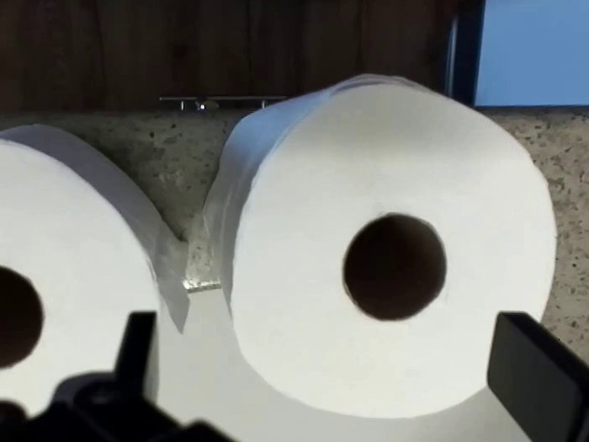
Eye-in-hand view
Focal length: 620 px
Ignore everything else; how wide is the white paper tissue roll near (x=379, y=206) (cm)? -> ~12.9 centimetres
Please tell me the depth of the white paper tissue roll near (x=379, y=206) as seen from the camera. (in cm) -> ~23.3 centimetres
